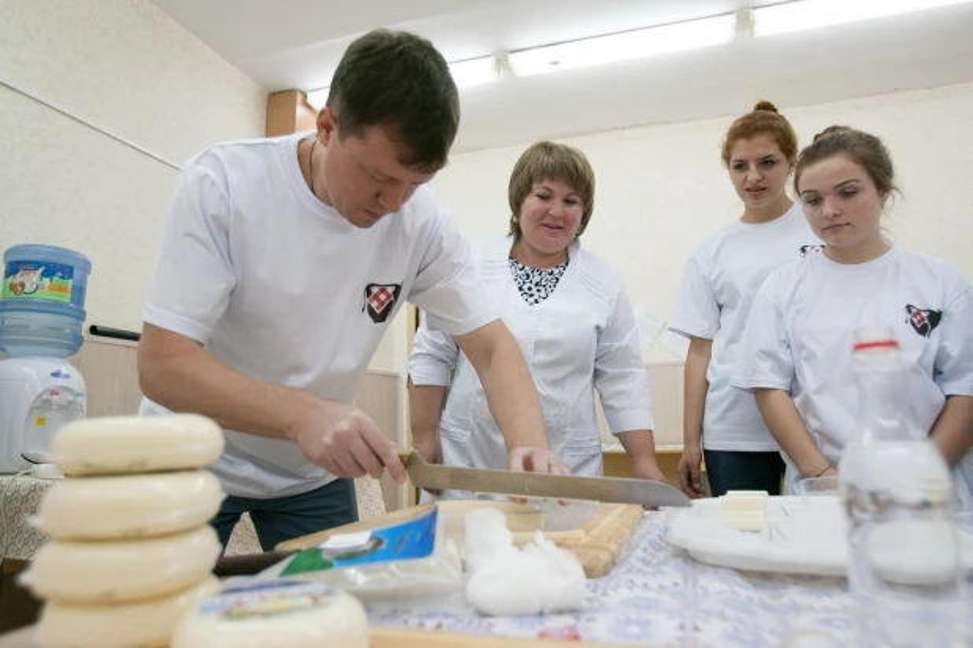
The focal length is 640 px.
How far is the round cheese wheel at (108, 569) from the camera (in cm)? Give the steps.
Edges: (21, 579), (218, 558)
True size ≈ 15.4 cm
Size in pixels = √((218 − 21)² + (579 − 558)²) = 198 px
Depth = focal length × true size / size in pixels = 640 × 15.4 / 198 = 49.8 cm
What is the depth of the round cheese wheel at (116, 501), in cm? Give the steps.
Edges: (36, 513), (222, 501)
True size ≈ 14.5 cm
Size in pixels = √((222 − 36)² + (513 − 501)²) = 186 px
Depth = focal length × true size / size in pixels = 640 × 14.5 / 186 = 49.9 cm
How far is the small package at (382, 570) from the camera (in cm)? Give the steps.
Edges: (258, 575), (440, 516)
True size ≈ 18.7 cm
Size in pixels = √((440 − 258)² + (575 − 516)²) = 191 px
Depth = focal length × true size / size in pixels = 640 × 18.7 / 191 = 62.7 cm
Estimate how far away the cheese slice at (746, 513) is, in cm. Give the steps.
Edges: (718, 505), (767, 505)
True size ≈ 6.6 cm
Size in pixels = 767 − 718 = 49 px
Depth = focal length × true size / size in pixels = 640 × 6.6 / 49 = 86.2 cm
